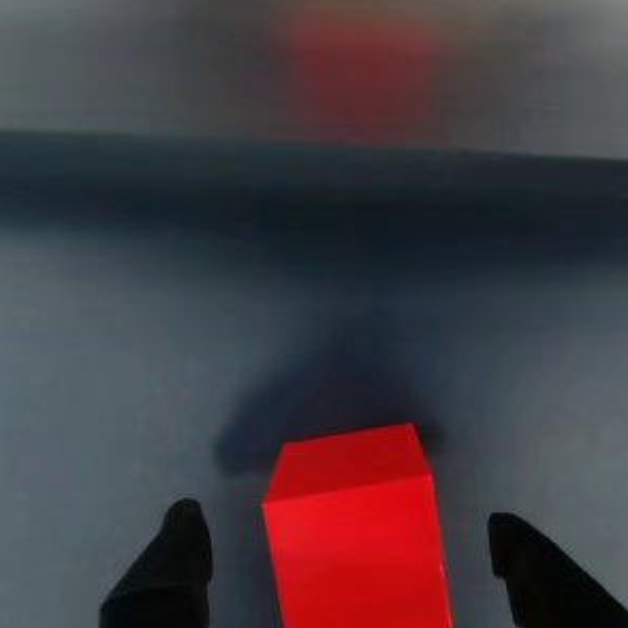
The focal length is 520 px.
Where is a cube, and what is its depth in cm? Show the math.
Position in the image: (353, 545)
Endpoints: (270, 555), (438, 527)
Size in pixels = √((438 - 270)² + (555 - 527)²) = 170 px
Physical size ≈ 3.3 cm
Distance from the camera = focal length × physical size / size in pixels = 520 × 3.3 / 170 = 10.1 cm
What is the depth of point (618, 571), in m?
0.138
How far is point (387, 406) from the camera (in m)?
0.133
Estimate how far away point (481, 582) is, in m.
0.139
